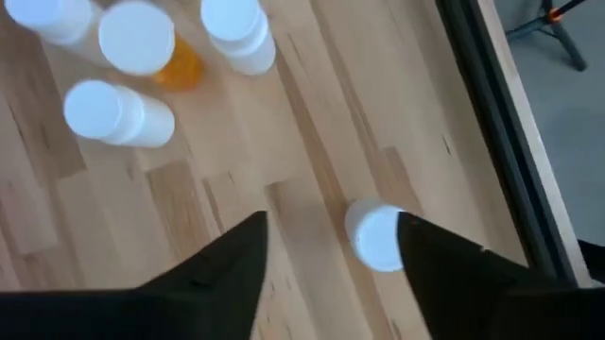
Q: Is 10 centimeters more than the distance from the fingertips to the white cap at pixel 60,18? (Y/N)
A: N.
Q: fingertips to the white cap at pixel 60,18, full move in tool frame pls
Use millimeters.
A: 162 millimeters left; 78 millimeters up; 109 millimeters forward.
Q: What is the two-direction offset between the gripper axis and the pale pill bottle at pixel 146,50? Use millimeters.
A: 109 millimeters left; 60 millimeters up.
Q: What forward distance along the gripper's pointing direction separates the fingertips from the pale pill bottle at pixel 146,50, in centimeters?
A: 10.3 centimeters.
